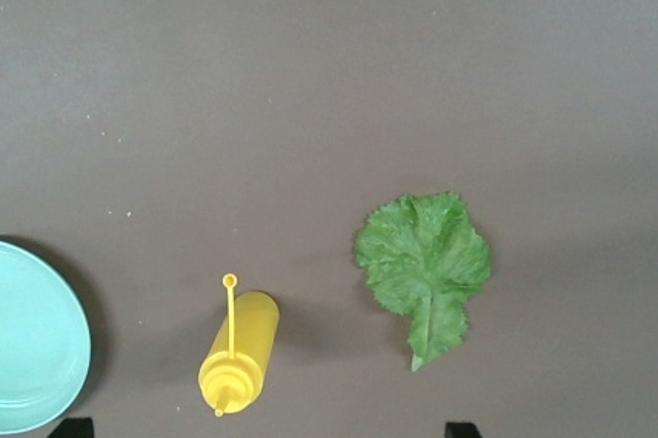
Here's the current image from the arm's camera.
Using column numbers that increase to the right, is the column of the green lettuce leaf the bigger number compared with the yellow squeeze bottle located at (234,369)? yes
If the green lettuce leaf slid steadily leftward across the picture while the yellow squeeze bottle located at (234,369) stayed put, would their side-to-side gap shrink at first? yes
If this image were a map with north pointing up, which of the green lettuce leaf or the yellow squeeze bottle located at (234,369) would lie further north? the green lettuce leaf
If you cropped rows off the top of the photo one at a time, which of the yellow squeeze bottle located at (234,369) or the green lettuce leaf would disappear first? the green lettuce leaf
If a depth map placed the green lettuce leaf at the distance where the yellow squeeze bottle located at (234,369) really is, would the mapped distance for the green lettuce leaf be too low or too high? too low
